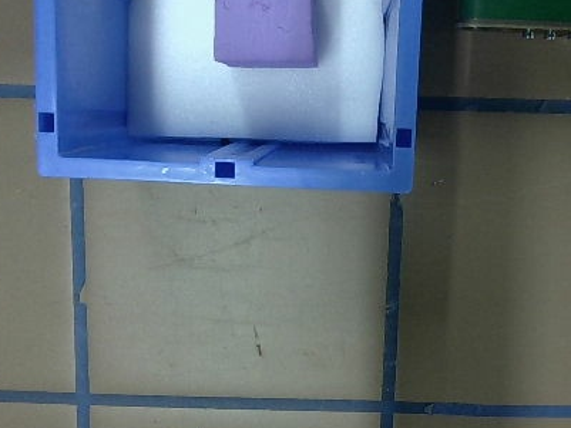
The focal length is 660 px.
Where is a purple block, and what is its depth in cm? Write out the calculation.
Pixel: (265, 10)
Endpoints: (215, 12), (315, 12)
Apparent size = 315 − 215 = 100 px
True size ≈ 5.8 cm
Depth = focal length × true size ÷ apparent size = 660 × 5.8 ÷ 100 = 38.3 cm
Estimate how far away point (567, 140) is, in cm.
48.5
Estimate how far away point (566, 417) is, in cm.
51.9
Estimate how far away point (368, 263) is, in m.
0.502
